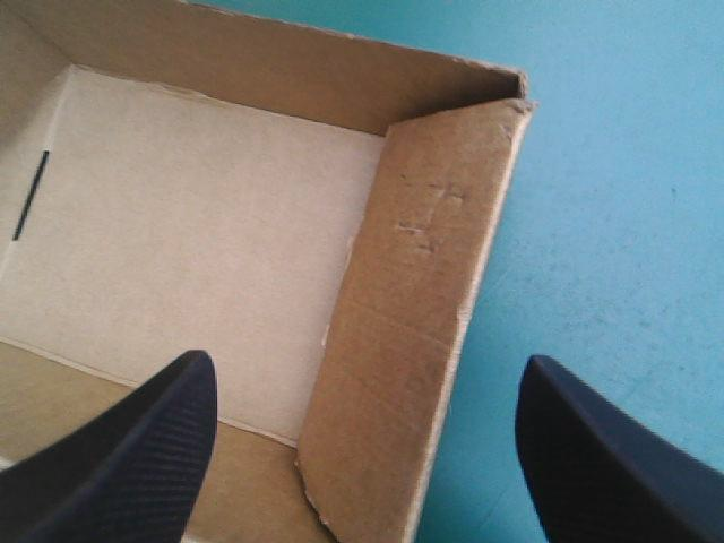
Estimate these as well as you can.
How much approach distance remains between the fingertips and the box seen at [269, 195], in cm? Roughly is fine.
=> 21 cm or so.
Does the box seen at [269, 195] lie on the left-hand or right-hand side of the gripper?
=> The box seen at [269, 195]? left.
